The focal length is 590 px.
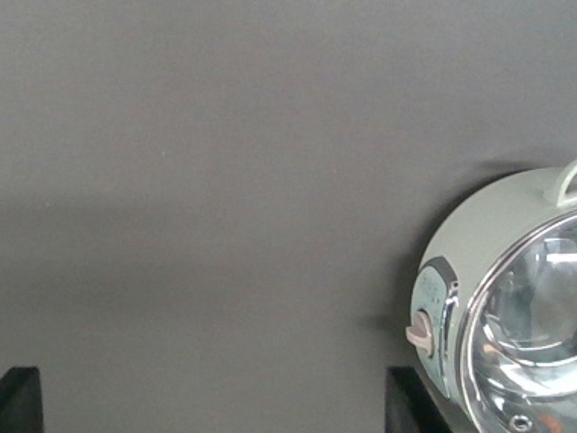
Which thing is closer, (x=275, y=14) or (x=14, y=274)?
(x=275, y=14)

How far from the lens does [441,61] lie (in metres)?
0.542

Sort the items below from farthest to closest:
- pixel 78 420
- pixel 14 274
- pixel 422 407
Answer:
pixel 78 420 → pixel 14 274 → pixel 422 407

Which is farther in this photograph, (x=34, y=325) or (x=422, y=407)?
(x=34, y=325)

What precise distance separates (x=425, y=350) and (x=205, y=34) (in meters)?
0.346

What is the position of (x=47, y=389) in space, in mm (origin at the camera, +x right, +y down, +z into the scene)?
(-252, 181, 604)

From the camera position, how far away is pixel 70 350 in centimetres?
59.4

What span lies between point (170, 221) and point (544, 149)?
0.362 m

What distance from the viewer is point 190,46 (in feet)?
1.709

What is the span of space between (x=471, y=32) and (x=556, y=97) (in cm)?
10.3

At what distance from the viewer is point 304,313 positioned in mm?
601

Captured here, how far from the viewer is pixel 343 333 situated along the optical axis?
61.1 cm

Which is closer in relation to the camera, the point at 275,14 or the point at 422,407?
the point at 422,407

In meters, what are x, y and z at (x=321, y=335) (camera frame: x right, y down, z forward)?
(0.032, 0.119, 0.609)

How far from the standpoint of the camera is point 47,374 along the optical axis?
0.600 metres

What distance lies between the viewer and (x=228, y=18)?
51.7 cm

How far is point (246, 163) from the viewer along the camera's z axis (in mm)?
555

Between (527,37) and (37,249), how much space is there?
0.505 meters

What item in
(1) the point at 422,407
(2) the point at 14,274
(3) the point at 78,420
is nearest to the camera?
(1) the point at 422,407

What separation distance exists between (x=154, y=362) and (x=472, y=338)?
0.312 meters

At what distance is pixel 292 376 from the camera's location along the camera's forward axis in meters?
0.620

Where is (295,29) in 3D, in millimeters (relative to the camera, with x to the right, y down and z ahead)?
(6, -169, 524)

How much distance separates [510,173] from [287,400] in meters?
0.320
